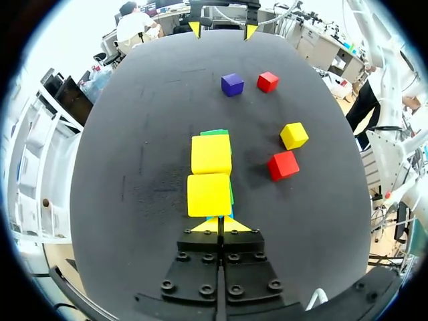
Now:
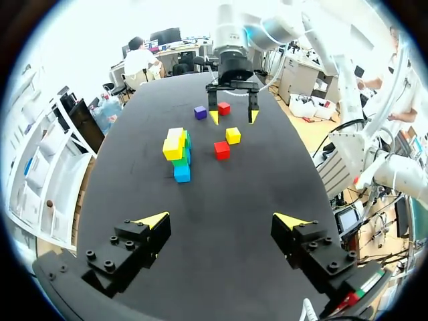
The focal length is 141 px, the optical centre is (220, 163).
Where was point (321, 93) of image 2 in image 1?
[338, 70]
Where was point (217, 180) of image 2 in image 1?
[273, 218]
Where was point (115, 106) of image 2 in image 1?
[107, 76]
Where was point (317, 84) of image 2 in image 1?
[336, 61]
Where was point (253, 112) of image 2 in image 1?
moved
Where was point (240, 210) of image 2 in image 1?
[299, 257]
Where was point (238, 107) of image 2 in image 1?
[284, 82]
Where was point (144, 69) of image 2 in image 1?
[139, 33]
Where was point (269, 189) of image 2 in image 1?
[331, 223]
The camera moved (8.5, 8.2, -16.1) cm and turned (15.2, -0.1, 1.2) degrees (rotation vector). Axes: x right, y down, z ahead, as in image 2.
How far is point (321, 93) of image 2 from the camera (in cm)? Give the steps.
In image 1: (338, 70)
Lens distortion: too large to triangulate
Depth ≈ 172.7 cm
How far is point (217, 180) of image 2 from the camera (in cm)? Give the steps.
In image 1: (273, 218)
Lens distortion: too large to triangulate
Depth ≈ 31.3 cm
